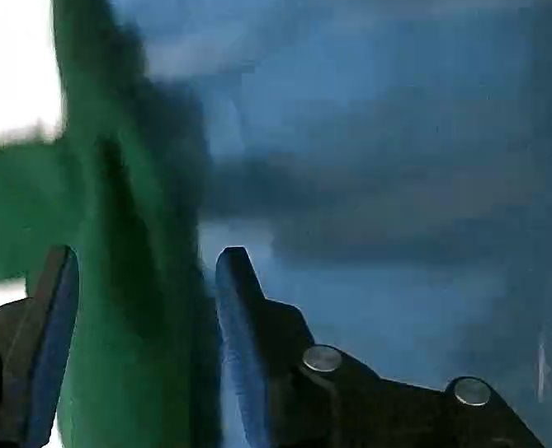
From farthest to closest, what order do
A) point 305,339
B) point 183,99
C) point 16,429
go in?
1. point 183,99
2. point 305,339
3. point 16,429

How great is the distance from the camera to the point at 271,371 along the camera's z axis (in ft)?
0.279

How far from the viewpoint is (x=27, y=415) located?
68 mm

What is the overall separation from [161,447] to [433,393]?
0.102 metres

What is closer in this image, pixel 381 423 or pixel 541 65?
pixel 381 423

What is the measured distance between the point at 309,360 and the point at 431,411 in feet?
0.077

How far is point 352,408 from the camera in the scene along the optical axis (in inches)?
2.98

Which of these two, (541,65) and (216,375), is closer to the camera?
(541,65)

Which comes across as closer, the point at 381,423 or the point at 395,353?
the point at 381,423

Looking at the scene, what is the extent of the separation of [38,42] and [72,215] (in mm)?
53

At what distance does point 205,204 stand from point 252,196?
14mm

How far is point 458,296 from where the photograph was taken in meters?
0.128

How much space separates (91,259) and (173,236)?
0.079 feet

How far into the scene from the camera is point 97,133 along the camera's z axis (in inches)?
5.19

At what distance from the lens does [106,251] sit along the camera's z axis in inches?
5.27

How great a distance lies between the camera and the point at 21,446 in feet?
0.207

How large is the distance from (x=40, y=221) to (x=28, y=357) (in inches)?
3.01

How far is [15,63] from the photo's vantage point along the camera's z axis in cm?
13.1

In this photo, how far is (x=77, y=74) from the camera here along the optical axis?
129 millimetres

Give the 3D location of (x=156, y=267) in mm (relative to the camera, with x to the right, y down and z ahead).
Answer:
(-33, 12, 139)

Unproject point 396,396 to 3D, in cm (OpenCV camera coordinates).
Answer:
(2.1, 2.9, 8.0)

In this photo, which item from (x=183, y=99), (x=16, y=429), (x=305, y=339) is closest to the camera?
(x=16, y=429)

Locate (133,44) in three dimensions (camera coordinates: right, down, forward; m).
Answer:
(-0.039, -0.050, 0.129)
